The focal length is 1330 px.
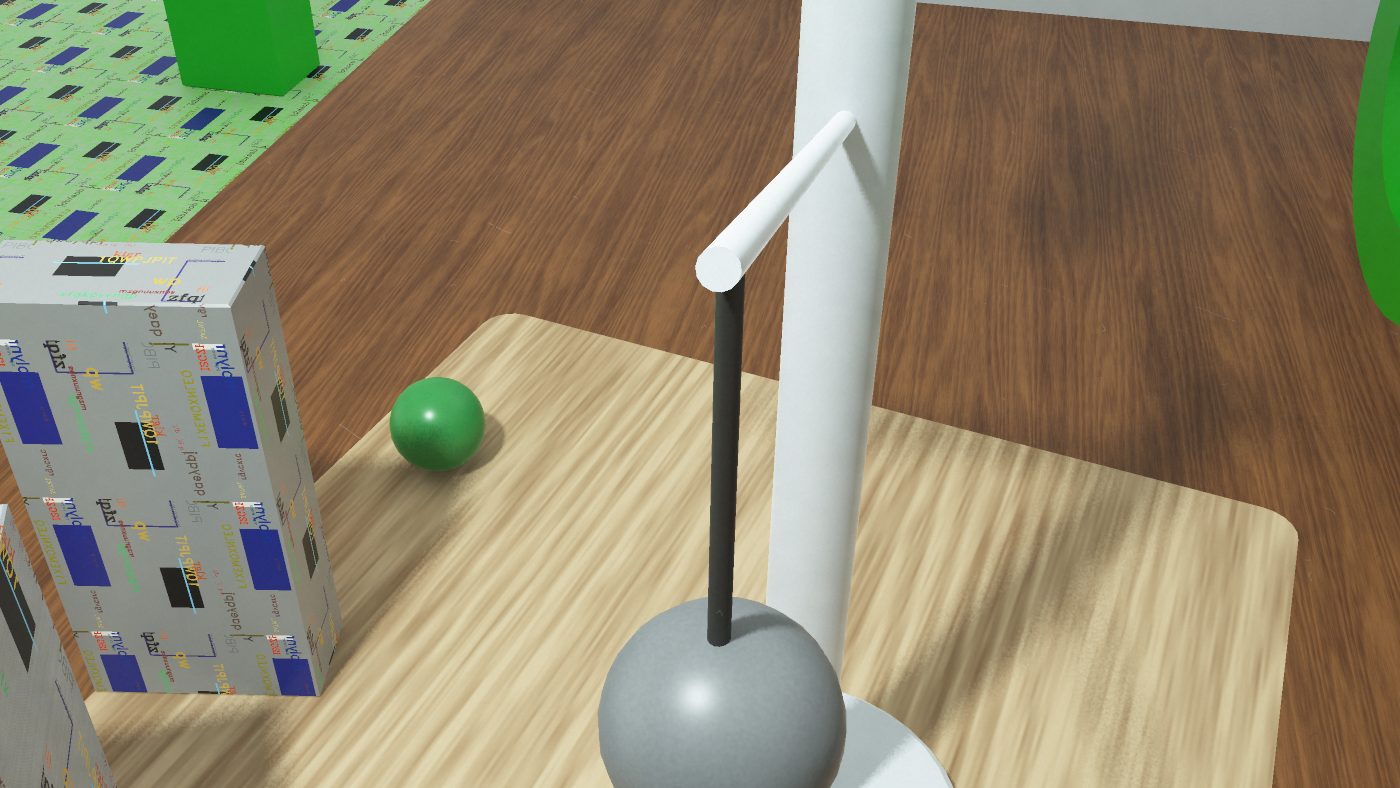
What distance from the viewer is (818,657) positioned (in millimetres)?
190

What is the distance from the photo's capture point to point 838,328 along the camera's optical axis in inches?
13.05

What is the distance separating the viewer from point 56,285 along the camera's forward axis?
422mm

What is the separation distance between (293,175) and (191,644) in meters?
0.454

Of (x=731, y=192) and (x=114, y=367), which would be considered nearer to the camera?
(x=114, y=367)

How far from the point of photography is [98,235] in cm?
208.0

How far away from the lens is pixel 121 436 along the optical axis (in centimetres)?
44.6

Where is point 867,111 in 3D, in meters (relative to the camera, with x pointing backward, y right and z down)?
(-0.298, 0.038, -0.063)

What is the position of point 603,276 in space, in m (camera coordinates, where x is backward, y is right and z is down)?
(-0.783, -0.057, -0.069)

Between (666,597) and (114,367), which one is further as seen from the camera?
(666,597)

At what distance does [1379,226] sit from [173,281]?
0.346 m

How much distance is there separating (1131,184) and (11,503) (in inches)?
27.30

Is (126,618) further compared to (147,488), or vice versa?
(126,618)

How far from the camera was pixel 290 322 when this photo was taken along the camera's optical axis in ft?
2.423

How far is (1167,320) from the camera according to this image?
2.470ft

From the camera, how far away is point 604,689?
0.630 ft

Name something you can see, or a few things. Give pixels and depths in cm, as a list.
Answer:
- ball [722,704]: 17.9 cm

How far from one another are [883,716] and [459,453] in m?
0.234
